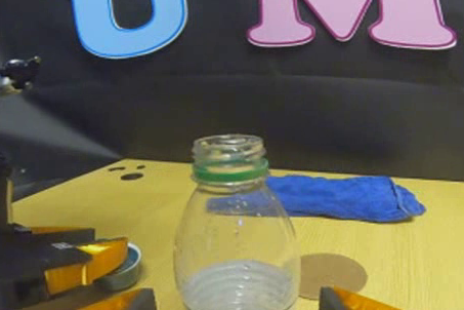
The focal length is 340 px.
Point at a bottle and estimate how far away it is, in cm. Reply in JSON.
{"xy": [238, 248], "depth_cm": 16.7}
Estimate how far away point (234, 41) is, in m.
0.604
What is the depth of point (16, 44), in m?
0.722
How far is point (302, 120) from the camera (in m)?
0.667
